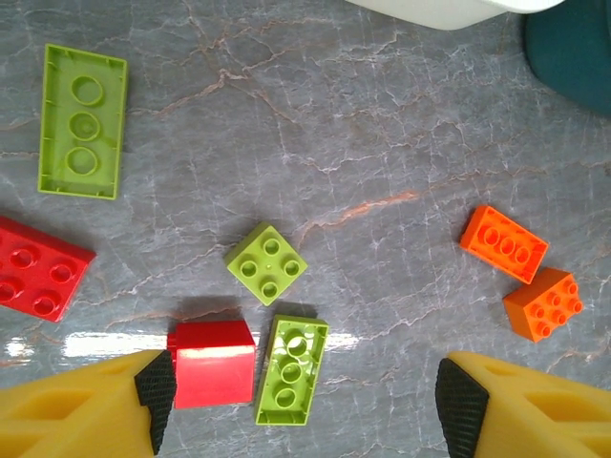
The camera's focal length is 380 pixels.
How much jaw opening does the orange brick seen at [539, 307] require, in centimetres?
Probably around 3.4 centimetres.

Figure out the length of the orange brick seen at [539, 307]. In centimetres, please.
I'd put the orange brick seen at [539, 307] at 5.3 centimetres.

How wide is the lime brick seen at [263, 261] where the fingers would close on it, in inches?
Close to 1.3 inches.

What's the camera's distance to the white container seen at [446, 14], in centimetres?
About 19.4 centimetres.

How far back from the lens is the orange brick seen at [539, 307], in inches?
Roughly 10.1 inches from the viewpoint.

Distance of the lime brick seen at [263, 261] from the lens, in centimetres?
Around 19.5 centimetres.

